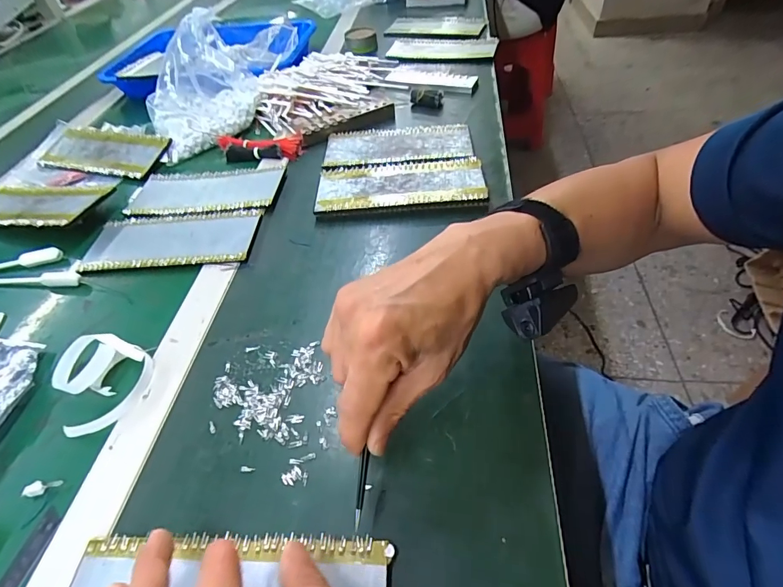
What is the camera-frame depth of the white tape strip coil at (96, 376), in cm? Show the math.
Edge pixels: (93, 334), (93, 433)
True size parallel to the image plane ≈ 8.5 cm
Size in the image = 433 - 334 = 99 px
Focal length ≈ 420 px
Distance = focal length · true size / size in the image = 420 · 8.5 / 99 = 36.1 cm
